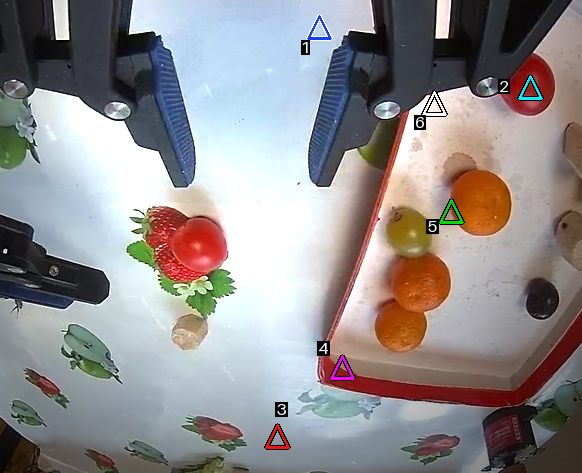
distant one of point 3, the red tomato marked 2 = point 3
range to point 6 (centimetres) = 16.3
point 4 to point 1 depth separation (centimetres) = 10.6
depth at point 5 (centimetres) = 17.6
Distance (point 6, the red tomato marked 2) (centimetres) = 5.3
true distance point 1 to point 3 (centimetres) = 38.8
